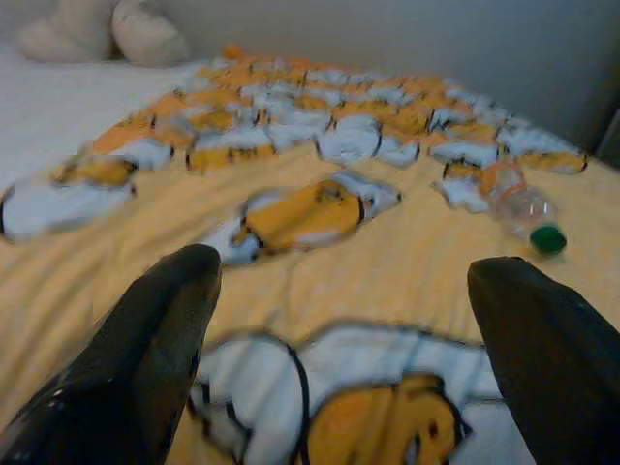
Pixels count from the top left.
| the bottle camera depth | 440 mm |
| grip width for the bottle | 56 mm |
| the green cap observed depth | 389 mm |
